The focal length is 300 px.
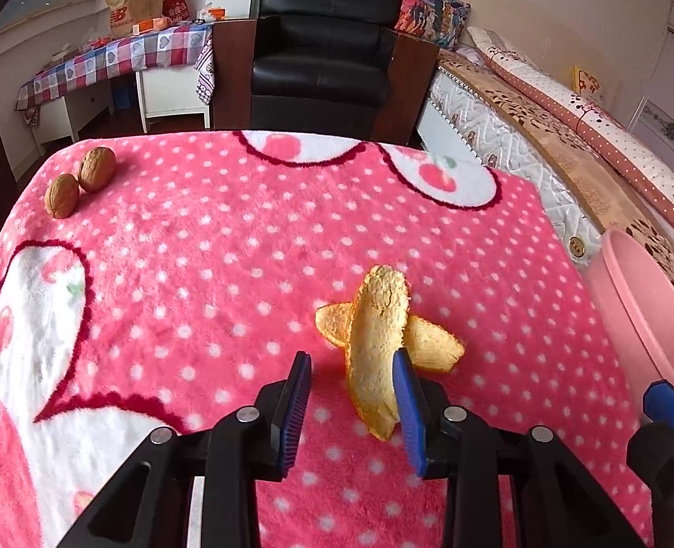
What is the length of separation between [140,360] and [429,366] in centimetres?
13.7

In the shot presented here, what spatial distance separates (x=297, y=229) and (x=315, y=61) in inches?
46.27

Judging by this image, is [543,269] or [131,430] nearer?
[131,430]

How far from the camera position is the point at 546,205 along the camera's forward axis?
20.22 inches

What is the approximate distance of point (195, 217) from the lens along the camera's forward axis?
173 millimetres

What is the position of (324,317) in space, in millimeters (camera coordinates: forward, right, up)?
(133, -6, -19)

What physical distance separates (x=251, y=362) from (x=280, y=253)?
0.216 feet

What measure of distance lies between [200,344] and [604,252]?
328 mm

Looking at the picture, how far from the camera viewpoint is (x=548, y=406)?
0.429 ft

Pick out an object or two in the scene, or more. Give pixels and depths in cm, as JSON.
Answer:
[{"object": "blanket", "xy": [234, 273], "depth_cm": 15.4}, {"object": "peel", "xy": [382, 345], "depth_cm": 12.6}]

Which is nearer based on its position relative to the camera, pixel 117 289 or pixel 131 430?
pixel 131 430

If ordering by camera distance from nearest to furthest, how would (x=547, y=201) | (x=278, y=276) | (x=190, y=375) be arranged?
(x=190, y=375) < (x=278, y=276) < (x=547, y=201)

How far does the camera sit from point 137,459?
53 millimetres

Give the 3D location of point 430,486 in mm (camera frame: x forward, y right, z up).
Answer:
(101, 40, -93)

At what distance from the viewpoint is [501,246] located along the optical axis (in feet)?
0.67

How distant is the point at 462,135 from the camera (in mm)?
856

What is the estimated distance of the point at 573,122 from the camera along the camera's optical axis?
0.59 meters

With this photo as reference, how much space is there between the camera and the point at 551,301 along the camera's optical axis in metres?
0.18
